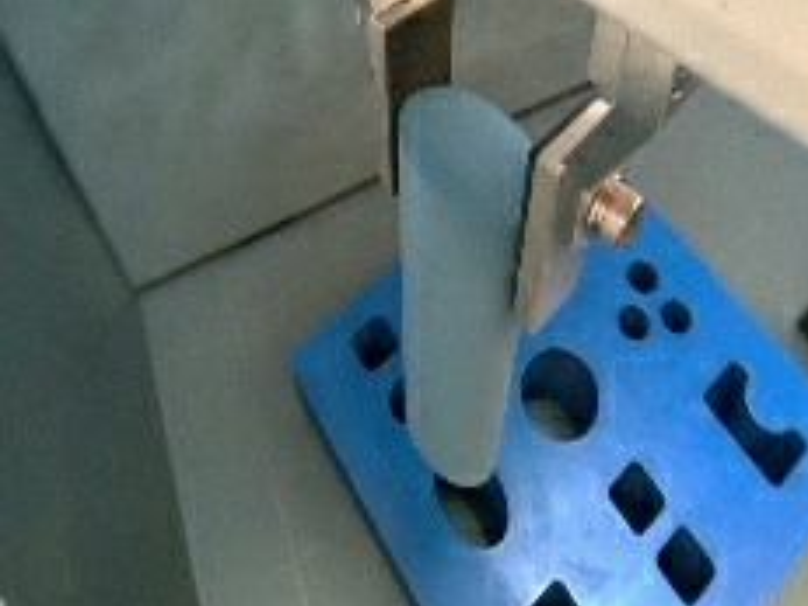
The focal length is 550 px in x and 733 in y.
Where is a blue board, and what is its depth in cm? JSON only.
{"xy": [624, 555], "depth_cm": 27.0}
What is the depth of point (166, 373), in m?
0.359
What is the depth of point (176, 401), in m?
0.352
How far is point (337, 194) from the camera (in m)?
0.414
